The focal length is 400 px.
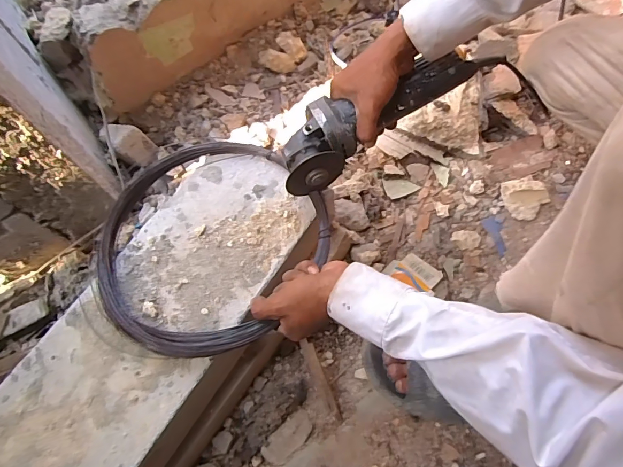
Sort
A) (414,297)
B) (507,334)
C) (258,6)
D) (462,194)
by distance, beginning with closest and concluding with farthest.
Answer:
(507,334), (414,297), (462,194), (258,6)

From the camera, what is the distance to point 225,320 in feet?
1.529

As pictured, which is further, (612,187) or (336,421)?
(336,421)

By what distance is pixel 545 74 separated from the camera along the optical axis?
1.708 ft

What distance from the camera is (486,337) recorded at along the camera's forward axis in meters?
0.310

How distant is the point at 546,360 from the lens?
0.282 meters

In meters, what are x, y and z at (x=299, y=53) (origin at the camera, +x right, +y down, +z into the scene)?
(-0.024, -0.367, 0.810)

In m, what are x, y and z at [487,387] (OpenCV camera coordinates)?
(0.135, 0.118, 0.304)

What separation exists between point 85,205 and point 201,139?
0.231 metres

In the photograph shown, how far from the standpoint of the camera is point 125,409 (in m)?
0.431

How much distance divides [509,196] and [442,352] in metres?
0.411

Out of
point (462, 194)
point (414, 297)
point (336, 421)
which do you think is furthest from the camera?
point (462, 194)

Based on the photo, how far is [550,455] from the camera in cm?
26.5

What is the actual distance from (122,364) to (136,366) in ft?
0.059

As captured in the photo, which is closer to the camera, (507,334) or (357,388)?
(507,334)

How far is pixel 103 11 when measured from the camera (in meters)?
0.685

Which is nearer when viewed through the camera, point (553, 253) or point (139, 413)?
point (553, 253)

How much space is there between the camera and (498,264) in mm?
625

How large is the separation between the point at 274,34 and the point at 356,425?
75.0cm

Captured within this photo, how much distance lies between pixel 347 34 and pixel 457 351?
71.5cm

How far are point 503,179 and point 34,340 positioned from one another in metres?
0.821

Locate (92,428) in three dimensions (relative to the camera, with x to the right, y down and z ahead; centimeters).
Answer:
(-23.5, 20.9, 42.5)

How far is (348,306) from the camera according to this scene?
1.294 feet
